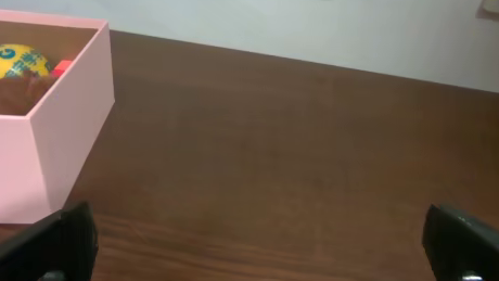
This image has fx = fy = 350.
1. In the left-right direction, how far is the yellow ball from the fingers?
left 25.3 cm
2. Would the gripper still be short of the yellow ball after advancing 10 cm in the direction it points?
yes
